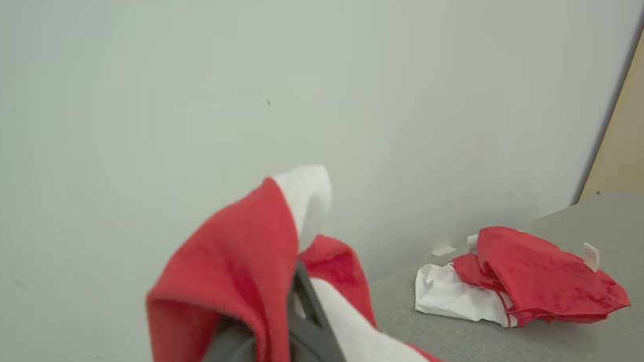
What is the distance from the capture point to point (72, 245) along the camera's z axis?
0.517m

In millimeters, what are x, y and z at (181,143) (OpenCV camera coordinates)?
(-217, -59, 591)

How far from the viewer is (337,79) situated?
754 millimetres

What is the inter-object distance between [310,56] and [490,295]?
0.476 m

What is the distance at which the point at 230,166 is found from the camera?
65.5 cm

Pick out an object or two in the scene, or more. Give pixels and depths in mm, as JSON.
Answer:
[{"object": "red cloth", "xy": [539, 281], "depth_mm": 536}]

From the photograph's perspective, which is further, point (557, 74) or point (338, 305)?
point (557, 74)

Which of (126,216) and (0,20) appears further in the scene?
(126,216)

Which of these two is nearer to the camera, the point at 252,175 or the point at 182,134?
the point at 182,134

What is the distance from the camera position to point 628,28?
1.487 m

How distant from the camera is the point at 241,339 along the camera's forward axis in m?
0.075

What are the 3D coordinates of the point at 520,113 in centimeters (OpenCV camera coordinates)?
(55.1, -18.3, 120.4)

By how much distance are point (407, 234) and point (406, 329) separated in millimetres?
518

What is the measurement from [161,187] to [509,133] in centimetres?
100.6

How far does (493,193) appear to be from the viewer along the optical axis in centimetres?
127.0

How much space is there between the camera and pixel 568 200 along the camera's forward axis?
170.3 cm

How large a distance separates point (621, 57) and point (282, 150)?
1427 millimetres

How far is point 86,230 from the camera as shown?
1.726ft
